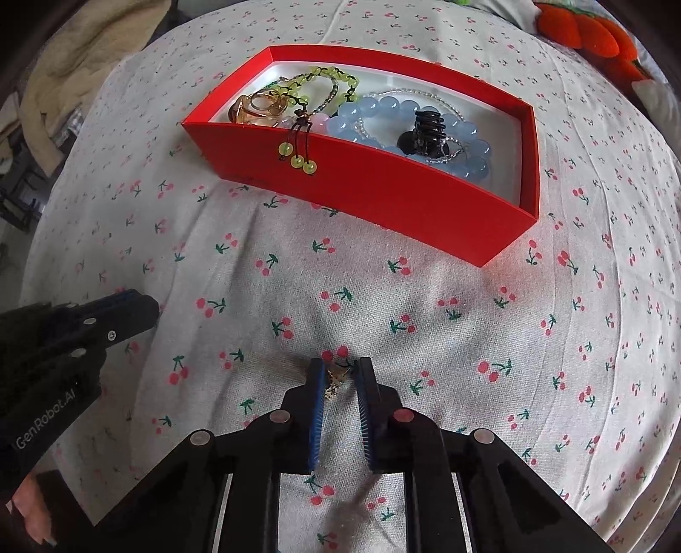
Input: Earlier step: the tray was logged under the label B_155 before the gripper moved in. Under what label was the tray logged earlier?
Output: The tray was logged under the label B_155.
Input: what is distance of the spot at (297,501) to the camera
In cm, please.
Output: 10.2 cm
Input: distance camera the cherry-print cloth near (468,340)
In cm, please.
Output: 11.7 cm
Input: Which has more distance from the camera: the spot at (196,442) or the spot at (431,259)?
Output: the spot at (431,259)
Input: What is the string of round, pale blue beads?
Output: A beaded bracelet
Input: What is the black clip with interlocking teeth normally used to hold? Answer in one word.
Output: Hair
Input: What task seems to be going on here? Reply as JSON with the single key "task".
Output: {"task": "picking up a small shiny item from the cloth with the gripper, probably to put it with the jewelry"}
